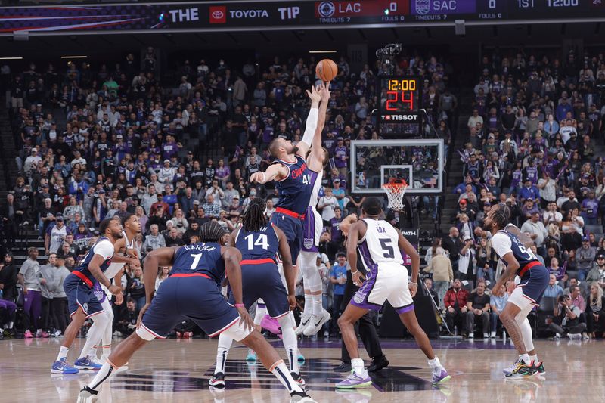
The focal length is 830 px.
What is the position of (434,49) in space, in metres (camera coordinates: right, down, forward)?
(4.54, -5.23, 28.41)

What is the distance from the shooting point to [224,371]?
9.80 m

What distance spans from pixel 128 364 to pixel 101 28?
16.7 meters

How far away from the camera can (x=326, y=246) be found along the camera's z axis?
18578mm

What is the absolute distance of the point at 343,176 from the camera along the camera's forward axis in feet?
69.6

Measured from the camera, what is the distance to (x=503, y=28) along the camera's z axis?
85.8 ft

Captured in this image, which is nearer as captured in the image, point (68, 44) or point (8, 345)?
point (8, 345)

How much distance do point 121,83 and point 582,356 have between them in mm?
19036

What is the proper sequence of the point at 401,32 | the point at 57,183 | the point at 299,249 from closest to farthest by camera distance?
the point at 299,249 → the point at 57,183 → the point at 401,32

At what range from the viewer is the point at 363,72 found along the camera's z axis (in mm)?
25609

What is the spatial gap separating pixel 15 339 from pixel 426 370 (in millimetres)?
9883

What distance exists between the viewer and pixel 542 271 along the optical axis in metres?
9.70

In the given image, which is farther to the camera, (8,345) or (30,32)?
(30,32)

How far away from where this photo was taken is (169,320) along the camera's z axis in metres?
7.16

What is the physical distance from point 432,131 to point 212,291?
16.1 meters

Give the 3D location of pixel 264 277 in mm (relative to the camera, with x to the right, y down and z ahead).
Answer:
(-390, 779, 8422)

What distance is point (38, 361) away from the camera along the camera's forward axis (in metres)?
11.8

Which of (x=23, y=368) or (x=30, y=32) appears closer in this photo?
(x=23, y=368)

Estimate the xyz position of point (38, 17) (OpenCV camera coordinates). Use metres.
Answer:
(-8.18, -5.71, 25.56)

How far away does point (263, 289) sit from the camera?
332 inches

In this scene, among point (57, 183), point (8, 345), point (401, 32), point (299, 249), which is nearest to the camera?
point (299, 249)

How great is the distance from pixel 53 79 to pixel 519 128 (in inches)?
595

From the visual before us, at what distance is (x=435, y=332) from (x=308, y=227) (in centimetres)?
553
